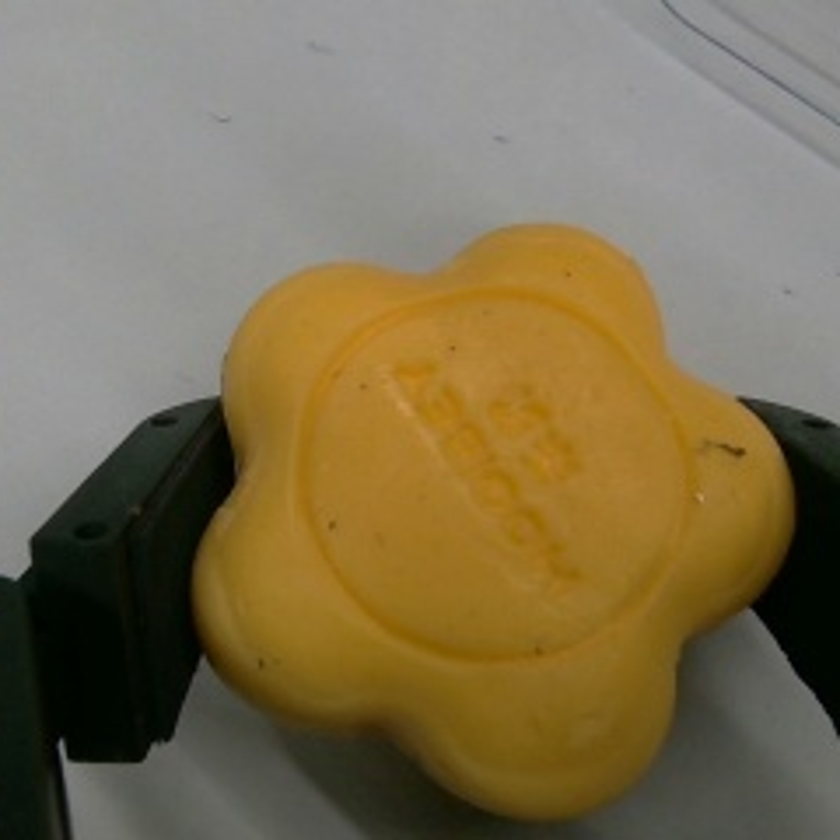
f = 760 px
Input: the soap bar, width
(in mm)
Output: 52
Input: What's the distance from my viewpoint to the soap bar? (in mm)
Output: 72
